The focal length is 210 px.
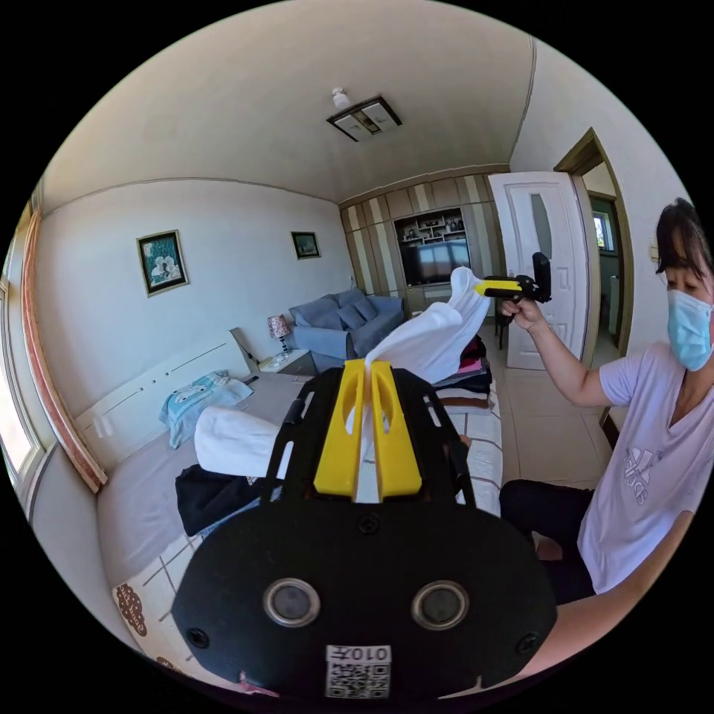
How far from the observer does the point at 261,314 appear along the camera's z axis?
212.2cm

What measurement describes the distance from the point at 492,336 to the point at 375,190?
310.9 cm

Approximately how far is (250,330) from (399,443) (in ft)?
7.513

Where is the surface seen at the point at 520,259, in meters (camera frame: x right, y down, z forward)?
(1.421, -0.919, 1.362)

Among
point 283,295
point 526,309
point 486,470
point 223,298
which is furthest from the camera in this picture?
point 283,295

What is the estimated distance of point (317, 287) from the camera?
2903mm

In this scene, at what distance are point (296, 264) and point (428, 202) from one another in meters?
2.364

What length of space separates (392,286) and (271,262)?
85.96 inches

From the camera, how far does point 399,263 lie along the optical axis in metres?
3.387

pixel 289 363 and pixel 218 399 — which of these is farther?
pixel 289 363

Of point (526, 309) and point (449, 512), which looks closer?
point (449, 512)

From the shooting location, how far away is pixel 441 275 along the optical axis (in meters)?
3.232

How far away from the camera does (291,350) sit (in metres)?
2.361

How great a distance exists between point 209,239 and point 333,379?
7.798 feet

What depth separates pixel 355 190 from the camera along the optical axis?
9.186ft

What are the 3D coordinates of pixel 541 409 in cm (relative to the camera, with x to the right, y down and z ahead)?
(150.1, 37.5, 129.3)

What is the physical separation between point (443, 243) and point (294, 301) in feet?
8.587

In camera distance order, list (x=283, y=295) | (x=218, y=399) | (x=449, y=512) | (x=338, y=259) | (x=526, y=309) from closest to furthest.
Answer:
1. (x=449, y=512)
2. (x=526, y=309)
3. (x=218, y=399)
4. (x=283, y=295)
5. (x=338, y=259)

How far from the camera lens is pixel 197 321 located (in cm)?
151.9

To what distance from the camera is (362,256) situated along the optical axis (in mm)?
3556

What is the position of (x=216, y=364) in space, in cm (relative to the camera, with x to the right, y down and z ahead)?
(-129.1, 0.9, 162.5)

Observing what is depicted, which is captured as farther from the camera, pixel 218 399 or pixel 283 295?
pixel 283 295

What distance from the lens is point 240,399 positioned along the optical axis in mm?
1392
